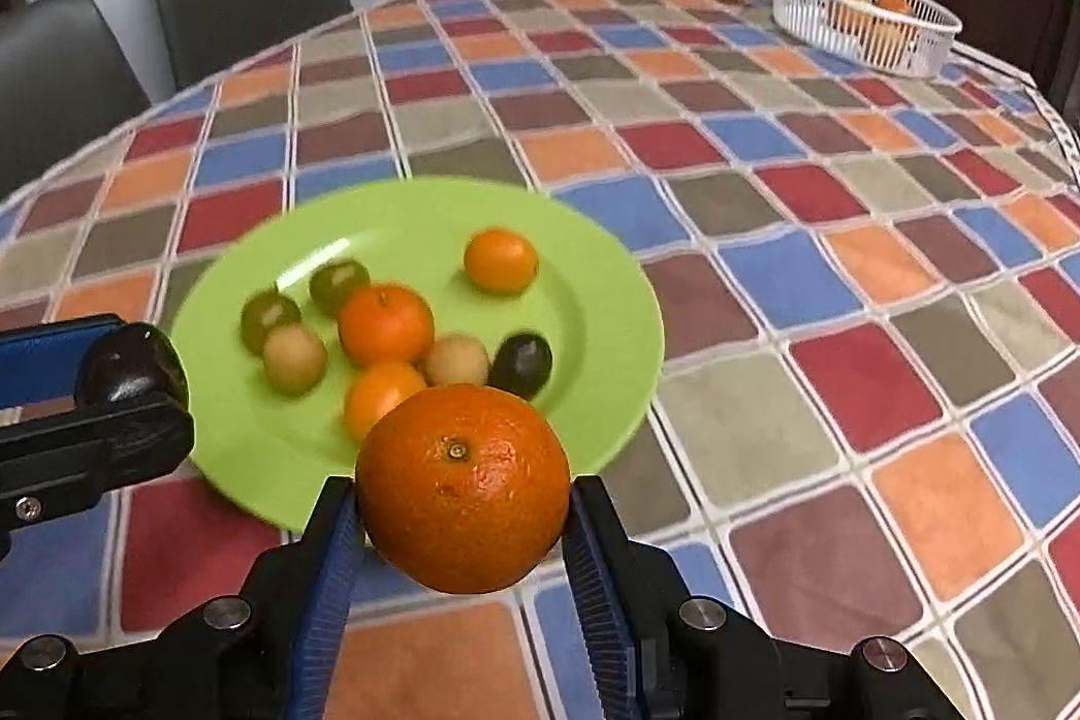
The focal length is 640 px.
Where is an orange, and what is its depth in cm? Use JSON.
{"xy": [465, 489], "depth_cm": 10.0}
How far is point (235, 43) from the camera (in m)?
0.974
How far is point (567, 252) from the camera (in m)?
0.311
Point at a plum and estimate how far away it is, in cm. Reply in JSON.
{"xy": [134, 370], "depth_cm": 11.8}
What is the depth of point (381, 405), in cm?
23.0
